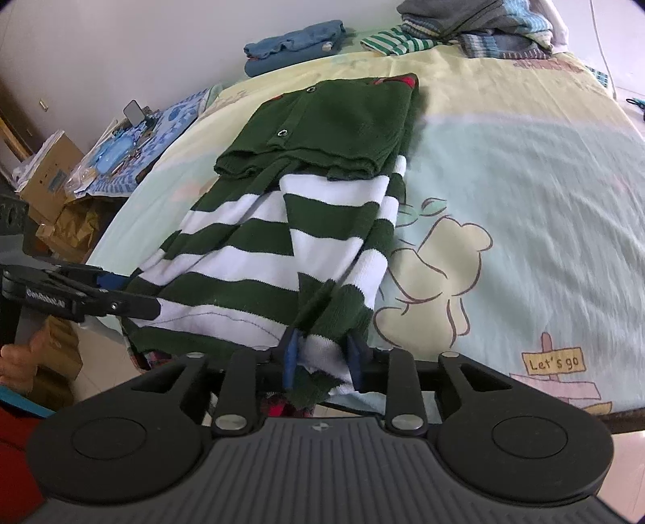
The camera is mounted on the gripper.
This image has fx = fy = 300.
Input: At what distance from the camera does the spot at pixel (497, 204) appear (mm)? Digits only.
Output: 199
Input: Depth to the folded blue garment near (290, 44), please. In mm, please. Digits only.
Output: 551
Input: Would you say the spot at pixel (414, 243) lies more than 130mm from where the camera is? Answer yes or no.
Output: Yes.
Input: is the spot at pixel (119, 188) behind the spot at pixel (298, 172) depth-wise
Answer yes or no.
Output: Yes.
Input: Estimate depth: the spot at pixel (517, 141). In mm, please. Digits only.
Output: 228
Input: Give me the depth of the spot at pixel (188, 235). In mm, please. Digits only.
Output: 272
